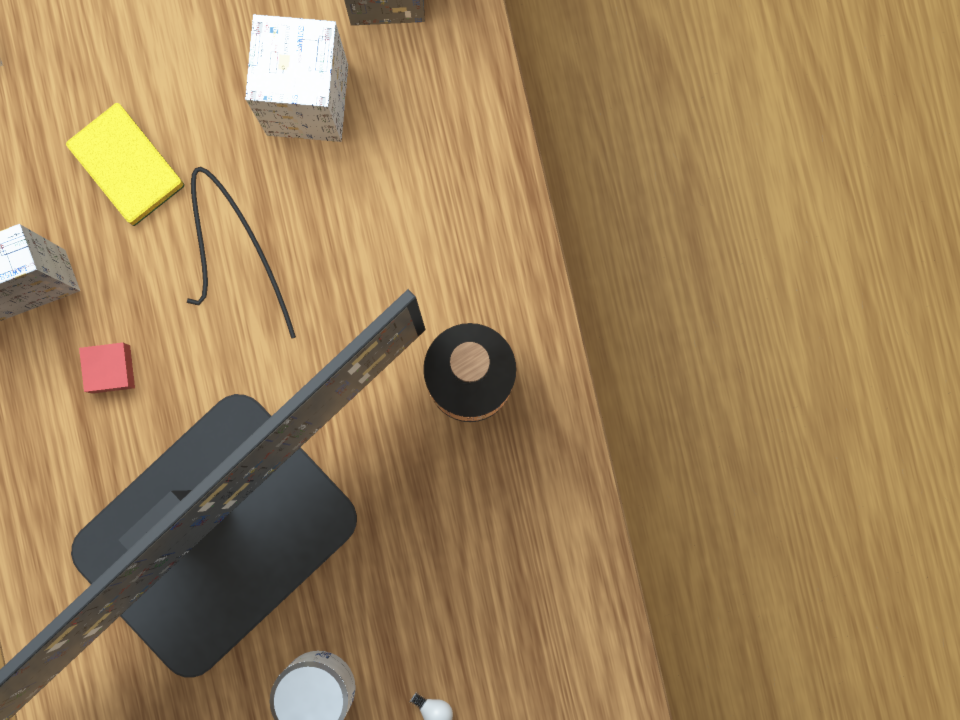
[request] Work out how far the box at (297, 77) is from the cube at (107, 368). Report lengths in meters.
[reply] 0.33 metres
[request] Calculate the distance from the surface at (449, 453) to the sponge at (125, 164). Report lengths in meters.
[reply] 0.39 metres
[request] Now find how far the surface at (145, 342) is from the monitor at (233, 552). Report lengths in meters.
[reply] 0.21 metres
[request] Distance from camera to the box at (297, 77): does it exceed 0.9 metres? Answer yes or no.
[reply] yes
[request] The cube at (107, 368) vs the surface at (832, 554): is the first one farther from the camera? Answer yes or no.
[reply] no
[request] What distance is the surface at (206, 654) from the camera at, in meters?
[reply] 1.90 metres
